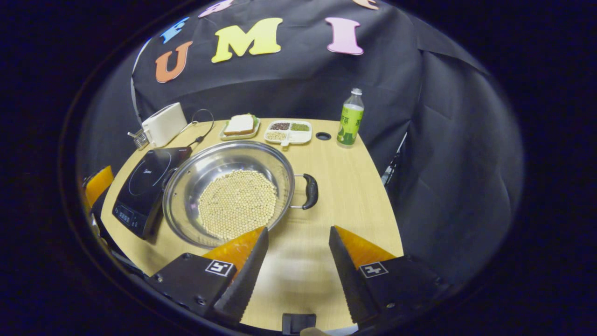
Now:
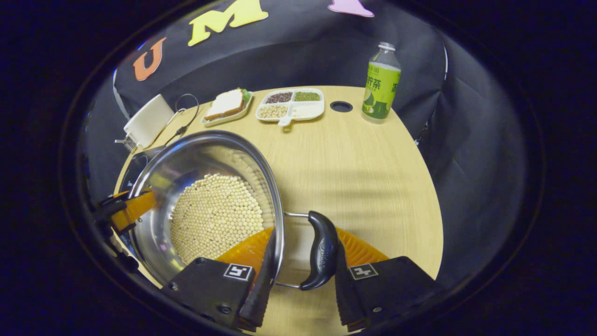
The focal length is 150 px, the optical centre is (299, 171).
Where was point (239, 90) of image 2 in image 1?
[249, 115]
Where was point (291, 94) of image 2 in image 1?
[289, 124]
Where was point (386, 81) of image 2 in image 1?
[352, 118]
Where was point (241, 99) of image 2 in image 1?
[252, 123]
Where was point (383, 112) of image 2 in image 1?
[350, 140]
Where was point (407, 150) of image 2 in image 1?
[365, 164]
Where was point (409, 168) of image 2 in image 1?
[365, 175]
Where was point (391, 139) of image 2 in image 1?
[354, 158]
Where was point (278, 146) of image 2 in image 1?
hidden
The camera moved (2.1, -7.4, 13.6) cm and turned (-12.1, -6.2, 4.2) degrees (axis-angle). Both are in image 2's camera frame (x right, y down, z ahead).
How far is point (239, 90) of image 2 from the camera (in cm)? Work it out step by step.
Match in image 1: (249, 115)
Lens distortion: too large to triangulate
Estimated depth ≈ 38.6 cm
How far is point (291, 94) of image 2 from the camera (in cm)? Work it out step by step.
Match in image 1: (289, 124)
Lens distortion: too large to triangulate
Estimated depth ≈ 37.2 cm
